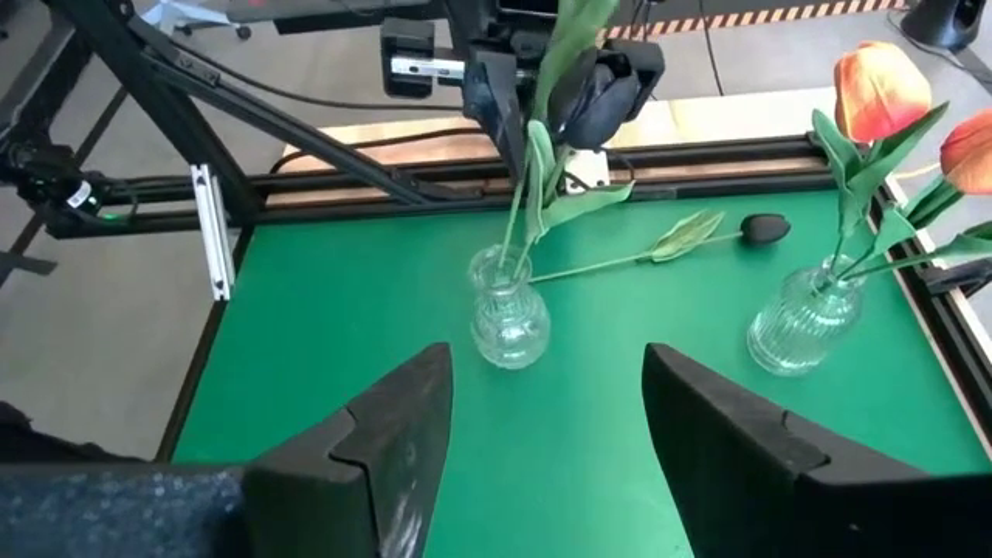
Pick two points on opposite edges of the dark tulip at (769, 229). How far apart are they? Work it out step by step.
Actual size: about 4.7 cm
Opposite edges: (741, 229), (789, 229)
Size in the image = 789 - 741 = 48 px
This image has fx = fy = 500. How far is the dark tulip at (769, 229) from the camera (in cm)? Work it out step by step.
Distance from the camera = focal length * actual size / size in the image = 500 * 4.7 / 48 = 49.0 cm
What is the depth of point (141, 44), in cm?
43.2
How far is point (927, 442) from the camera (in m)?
0.414
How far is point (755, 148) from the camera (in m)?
0.594
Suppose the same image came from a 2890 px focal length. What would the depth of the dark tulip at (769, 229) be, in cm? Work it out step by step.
Distance from the camera = focal length * actual size / size in the image = 2890 * 4.7 / 48 = 283.0 cm
